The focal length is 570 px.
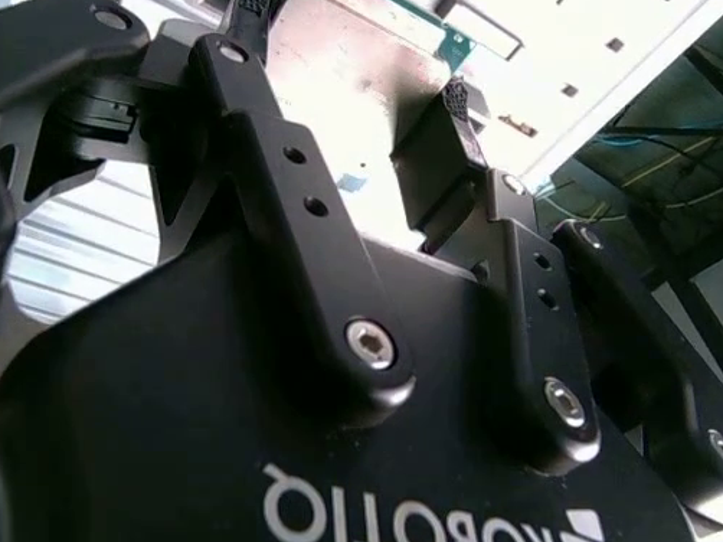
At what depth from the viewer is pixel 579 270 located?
12.8 centimetres

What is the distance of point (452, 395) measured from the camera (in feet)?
0.275

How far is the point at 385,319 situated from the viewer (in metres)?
0.075

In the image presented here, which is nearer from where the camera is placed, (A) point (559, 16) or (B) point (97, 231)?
(A) point (559, 16)

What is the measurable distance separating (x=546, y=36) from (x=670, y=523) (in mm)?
342

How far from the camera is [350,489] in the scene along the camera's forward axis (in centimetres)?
6.6

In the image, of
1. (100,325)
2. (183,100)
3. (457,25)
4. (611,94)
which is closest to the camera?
(100,325)

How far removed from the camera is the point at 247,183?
0.086 m

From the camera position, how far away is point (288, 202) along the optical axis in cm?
8.2

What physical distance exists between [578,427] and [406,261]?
0.037m

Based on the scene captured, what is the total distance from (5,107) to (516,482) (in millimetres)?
86

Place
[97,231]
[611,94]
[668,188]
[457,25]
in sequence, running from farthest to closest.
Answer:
[668,188], [97,231], [611,94], [457,25]

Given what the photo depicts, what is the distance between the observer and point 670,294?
1.639m

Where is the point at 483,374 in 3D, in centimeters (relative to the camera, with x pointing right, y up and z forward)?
(1.9, -1.6, 9.0)

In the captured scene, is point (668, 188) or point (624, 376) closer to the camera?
point (624, 376)

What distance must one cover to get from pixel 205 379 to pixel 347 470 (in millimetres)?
20

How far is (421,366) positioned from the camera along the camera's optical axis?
0.084 meters

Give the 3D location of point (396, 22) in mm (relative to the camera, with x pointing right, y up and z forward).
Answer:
(9, 64, 145)

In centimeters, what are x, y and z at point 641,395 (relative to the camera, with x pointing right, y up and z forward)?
(5.2, -2.3, 11.2)

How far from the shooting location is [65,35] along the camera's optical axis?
8.9 cm

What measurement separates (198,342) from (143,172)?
1.283ft

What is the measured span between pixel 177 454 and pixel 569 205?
1.670m

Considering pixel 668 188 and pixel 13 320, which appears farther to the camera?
pixel 668 188
